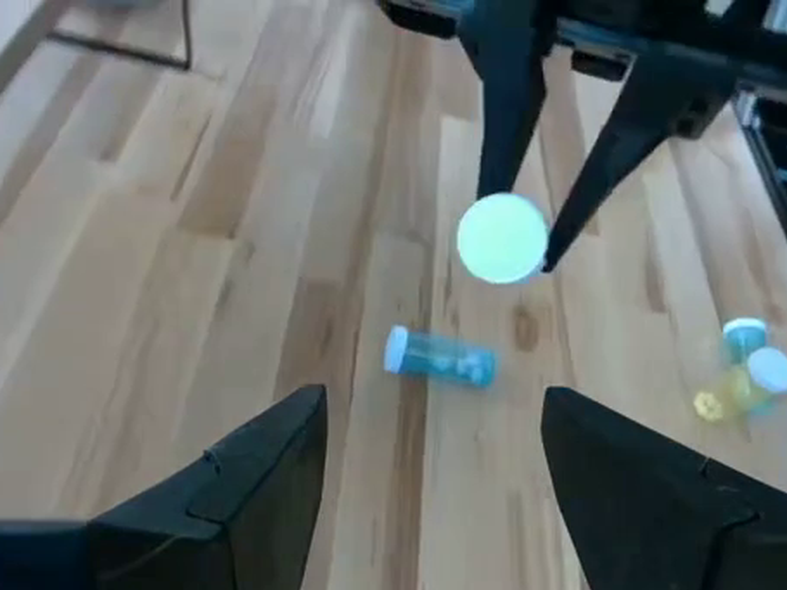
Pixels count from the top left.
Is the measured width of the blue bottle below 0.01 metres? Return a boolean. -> false
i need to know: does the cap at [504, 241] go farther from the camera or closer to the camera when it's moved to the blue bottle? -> farther
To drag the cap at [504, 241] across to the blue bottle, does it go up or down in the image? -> down
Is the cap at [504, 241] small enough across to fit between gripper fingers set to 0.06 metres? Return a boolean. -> true
